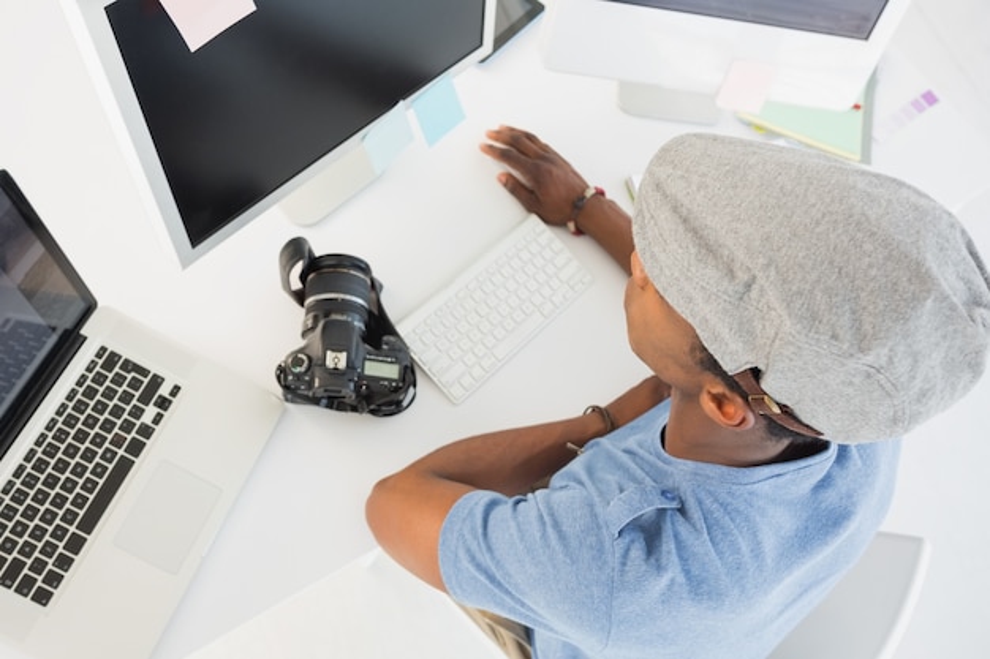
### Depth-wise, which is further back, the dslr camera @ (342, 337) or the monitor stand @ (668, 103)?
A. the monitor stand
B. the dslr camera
A.

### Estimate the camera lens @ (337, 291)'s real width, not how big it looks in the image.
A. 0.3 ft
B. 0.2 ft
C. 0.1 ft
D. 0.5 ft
A.

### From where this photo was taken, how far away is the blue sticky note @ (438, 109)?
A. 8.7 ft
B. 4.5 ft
B.

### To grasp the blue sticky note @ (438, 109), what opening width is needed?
0.2 ft

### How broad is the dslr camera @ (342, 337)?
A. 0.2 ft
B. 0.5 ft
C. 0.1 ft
B.

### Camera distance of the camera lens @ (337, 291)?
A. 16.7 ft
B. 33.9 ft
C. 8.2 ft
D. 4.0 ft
D.

